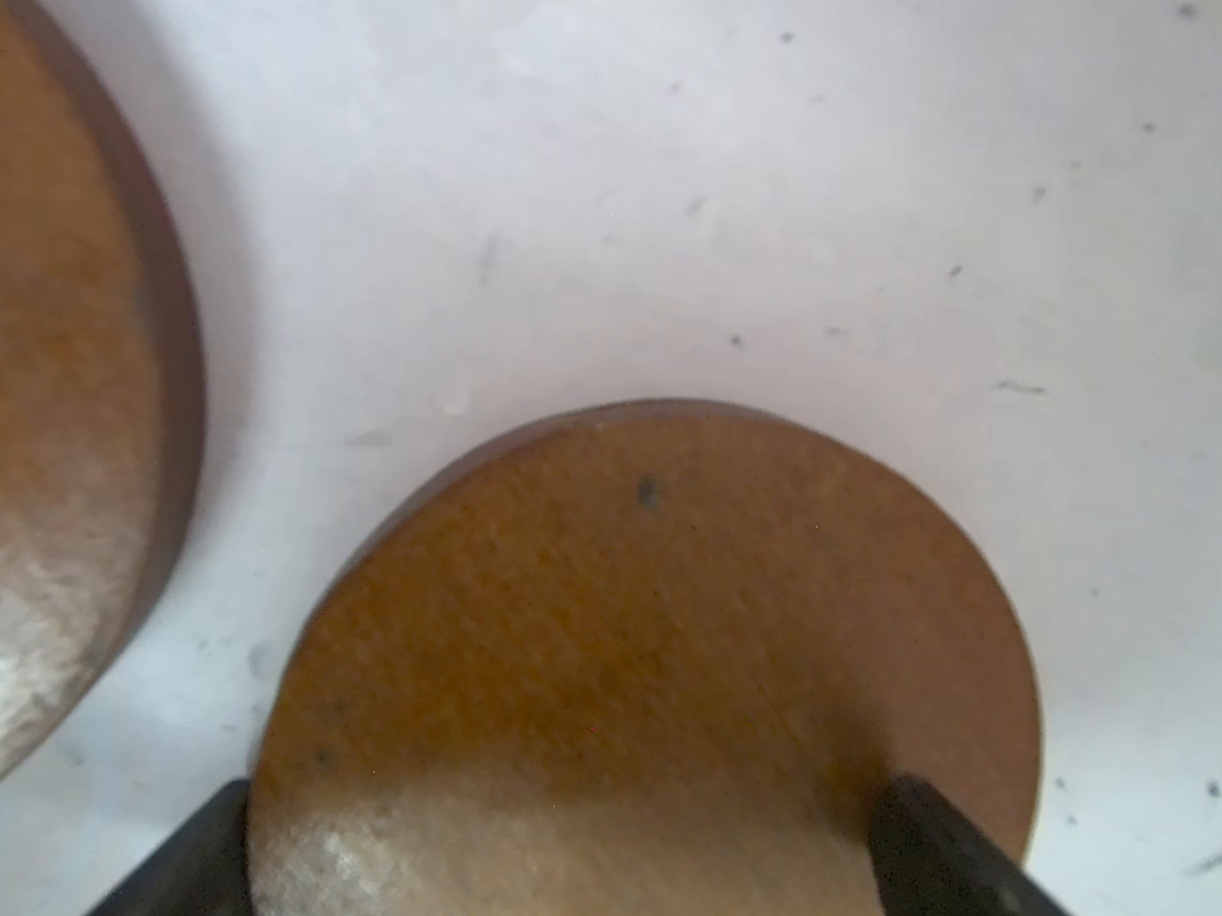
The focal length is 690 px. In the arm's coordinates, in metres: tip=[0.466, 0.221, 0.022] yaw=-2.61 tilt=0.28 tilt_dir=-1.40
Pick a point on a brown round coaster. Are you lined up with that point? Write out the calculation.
Brown round coaster: at (622, 675)
Going straight down, the gripper lands at: (563, 818)
Error right in the picture ≈ 0.007 m
Error up in the picture ≈ 0.022 m
Picture right, in the arm's axes = (cos(yaw), sin(yaw)) = (cos(-2.61), sin(-2.61)) = (-0.862, -0.507)
Picture up, in the arm's axes = (-sin(yaw), cos(yaw)) = (0.507, -0.862)
Move = error right × picture right + error up × picture up = 0.007 × (-0.862, -0.507) + 0.022 × (0.507, -0.862) = (0.005, -0.023) m
Target = tip + move = (0.466, 0.221) + (0.005, -0.023) = (0.471, 0.198) m
Distance to move = √(0.005² + (-0.023)²) = 0.024 m
Lined up (within 0.02 m)? 0.024 ≥ 0.02, so no
